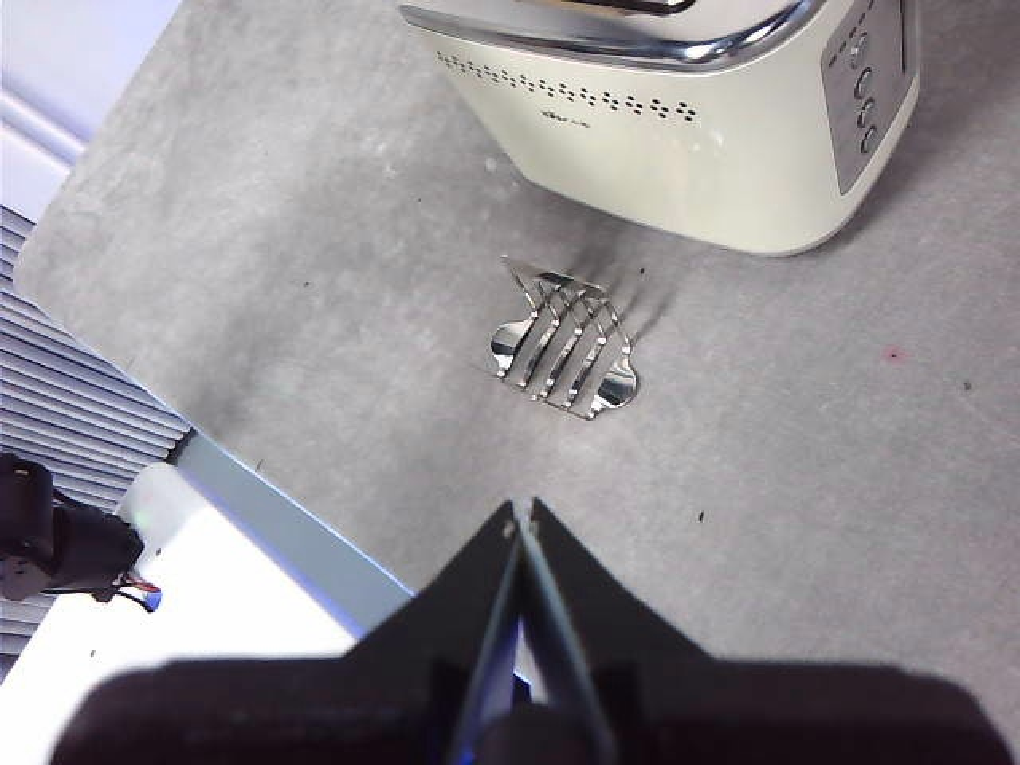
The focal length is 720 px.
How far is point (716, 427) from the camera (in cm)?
41.3
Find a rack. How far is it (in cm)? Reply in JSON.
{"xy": [561, 341], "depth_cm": 47.7}
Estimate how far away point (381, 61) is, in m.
0.671
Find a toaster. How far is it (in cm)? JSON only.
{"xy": [702, 144], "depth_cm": 33.5}
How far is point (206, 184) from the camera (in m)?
0.729
